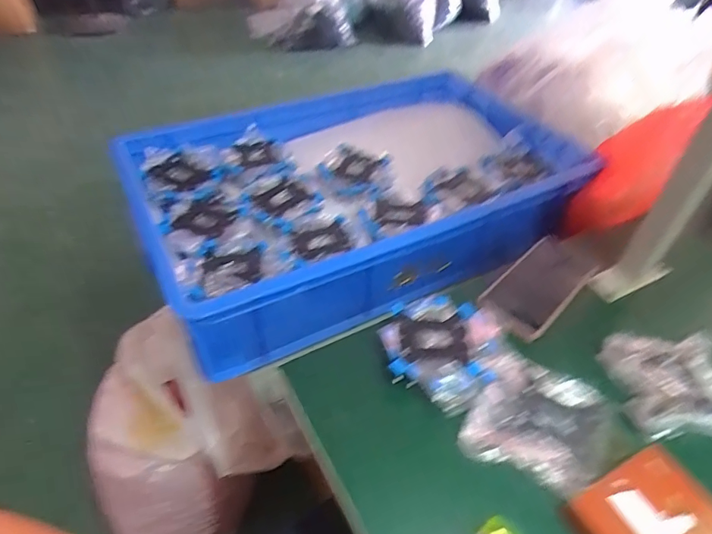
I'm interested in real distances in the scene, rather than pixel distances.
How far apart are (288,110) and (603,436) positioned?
2.129ft

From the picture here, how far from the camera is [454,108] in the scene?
929 mm

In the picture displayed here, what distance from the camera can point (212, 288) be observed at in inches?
20.86

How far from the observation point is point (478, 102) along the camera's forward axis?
922 millimetres

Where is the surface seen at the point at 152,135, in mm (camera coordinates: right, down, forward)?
(-300, -193, 697)

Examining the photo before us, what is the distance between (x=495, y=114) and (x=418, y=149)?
0.536 feet

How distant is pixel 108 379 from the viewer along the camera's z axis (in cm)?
85.3

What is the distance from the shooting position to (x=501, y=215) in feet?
2.19

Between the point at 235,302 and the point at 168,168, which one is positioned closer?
the point at 235,302

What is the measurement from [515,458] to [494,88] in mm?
816

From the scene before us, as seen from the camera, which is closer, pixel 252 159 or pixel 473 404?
pixel 473 404

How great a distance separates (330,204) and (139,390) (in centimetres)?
50.0

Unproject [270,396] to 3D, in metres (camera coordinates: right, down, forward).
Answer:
(-0.102, 0.154, 0.565)

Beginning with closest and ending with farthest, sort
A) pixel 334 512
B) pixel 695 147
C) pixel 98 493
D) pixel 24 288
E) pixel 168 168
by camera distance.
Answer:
pixel 695 147
pixel 334 512
pixel 168 168
pixel 98 493
pixel 24 288

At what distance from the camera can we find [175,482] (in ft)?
2.86

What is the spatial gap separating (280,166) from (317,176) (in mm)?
58

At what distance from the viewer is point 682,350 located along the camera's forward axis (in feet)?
1.64

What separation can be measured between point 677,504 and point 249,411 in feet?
1.87

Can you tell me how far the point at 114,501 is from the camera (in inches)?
34.30

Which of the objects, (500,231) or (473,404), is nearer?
(473,404)

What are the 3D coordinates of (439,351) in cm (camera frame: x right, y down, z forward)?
(8.5, 8.6, 48.1)

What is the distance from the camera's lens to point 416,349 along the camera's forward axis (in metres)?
0.48

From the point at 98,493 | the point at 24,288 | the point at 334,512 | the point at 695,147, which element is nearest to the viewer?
the point at 695,147
